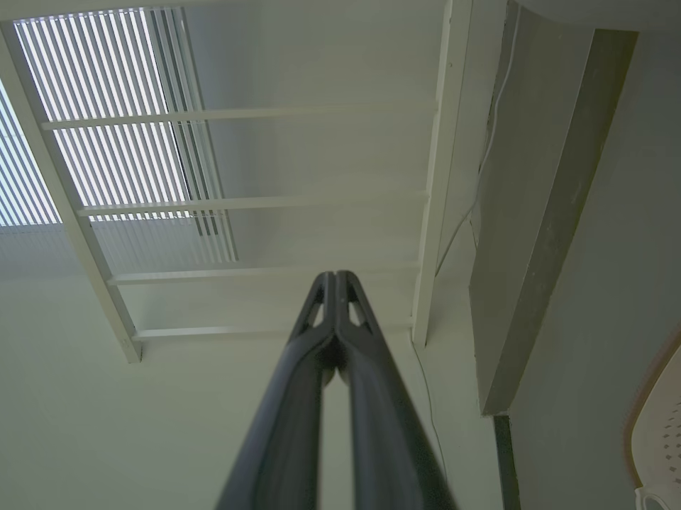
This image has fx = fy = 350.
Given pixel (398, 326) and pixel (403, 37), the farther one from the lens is pixel (398, 326).
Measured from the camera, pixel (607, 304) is 624 millimeters away.
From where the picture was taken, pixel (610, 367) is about 623 millimeters away.
